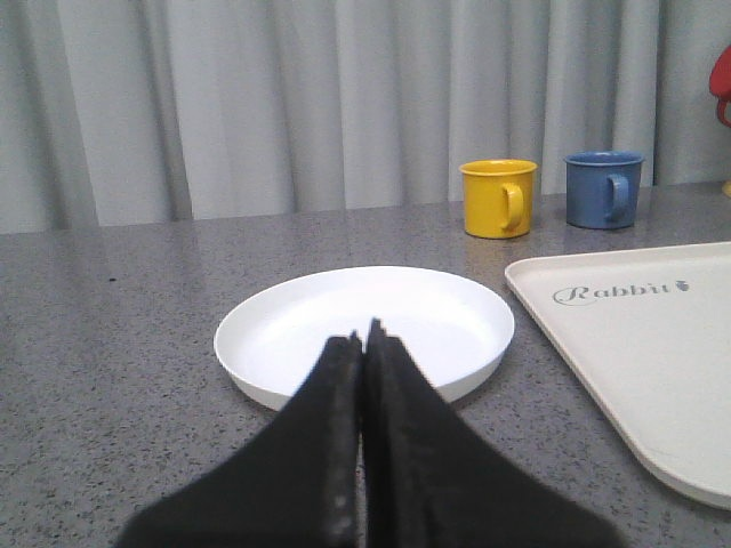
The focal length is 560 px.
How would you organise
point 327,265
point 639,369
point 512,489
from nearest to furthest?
point 512,489 → point 639,369 → point 327,265

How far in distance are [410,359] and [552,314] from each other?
30.3cm

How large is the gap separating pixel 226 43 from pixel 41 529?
555 millimetres

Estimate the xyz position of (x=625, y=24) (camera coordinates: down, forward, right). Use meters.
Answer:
(-0.269, 0.677, 0.310)

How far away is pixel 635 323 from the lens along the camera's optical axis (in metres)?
0.359

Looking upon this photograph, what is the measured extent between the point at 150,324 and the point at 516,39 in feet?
1.746

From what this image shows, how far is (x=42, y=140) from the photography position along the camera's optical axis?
69.9 centimetres

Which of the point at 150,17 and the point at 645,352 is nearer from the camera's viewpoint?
the point at 645,352

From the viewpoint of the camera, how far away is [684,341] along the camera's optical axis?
33.3 cm

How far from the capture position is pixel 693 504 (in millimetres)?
219

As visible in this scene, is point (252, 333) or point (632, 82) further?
point (632, 82)

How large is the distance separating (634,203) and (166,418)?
0.475 meters

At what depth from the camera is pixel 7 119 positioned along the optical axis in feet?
2.192

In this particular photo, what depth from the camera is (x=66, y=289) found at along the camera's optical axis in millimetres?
515

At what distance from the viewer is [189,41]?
65.6cm

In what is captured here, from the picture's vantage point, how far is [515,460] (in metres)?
0.250

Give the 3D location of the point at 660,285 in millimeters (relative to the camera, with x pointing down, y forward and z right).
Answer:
(27, 414, 216)

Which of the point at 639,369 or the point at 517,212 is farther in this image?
the point at 517,212

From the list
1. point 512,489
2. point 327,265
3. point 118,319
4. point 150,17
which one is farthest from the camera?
point 150,17

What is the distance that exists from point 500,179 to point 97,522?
42.3 cm

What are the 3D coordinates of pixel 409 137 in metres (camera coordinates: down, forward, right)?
(-0.142, 0.713, 0.055)

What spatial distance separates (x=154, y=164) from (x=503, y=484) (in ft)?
2.321

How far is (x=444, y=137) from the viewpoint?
0.713 meters
